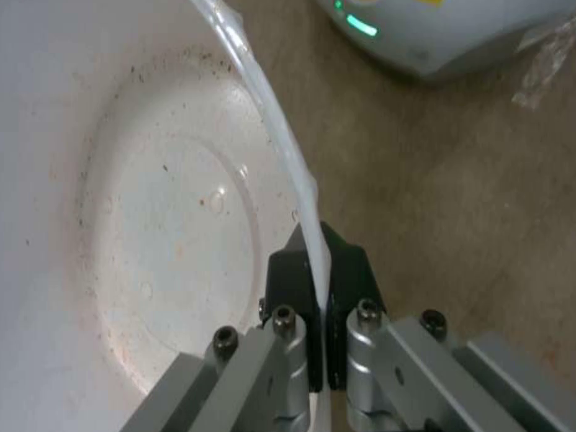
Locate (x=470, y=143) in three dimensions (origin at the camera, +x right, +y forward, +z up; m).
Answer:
(0.386, 0.637, 0.115)

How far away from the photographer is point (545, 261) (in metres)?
0.596

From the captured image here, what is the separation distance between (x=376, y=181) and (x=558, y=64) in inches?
14.62

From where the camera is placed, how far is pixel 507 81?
1.983ft

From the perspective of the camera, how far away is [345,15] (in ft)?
1.832

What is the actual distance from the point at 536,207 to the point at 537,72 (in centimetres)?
19.7

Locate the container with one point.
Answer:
(144, 229)

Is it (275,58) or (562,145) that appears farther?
(275,58)

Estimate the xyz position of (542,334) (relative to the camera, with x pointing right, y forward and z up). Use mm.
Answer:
(512, 603, -179)

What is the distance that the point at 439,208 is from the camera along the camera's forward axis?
0.664 meters

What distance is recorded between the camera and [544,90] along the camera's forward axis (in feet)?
1.912

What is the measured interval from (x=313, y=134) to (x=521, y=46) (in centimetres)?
42.5

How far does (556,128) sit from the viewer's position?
58.0 cm

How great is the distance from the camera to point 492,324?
0.629 meters

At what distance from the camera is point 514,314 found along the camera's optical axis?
619 mm

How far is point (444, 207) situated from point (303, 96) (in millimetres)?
386
